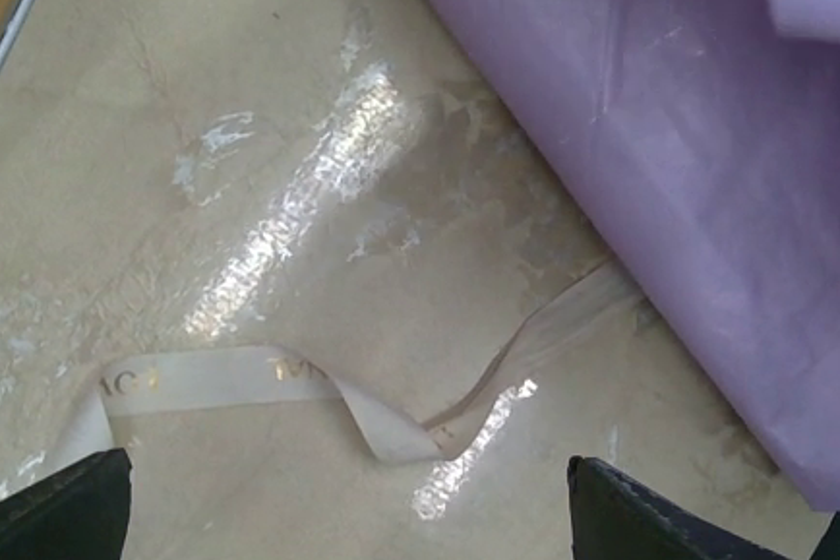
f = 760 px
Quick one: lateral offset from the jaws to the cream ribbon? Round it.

8 cm left.

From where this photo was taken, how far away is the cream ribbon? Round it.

32 cm.

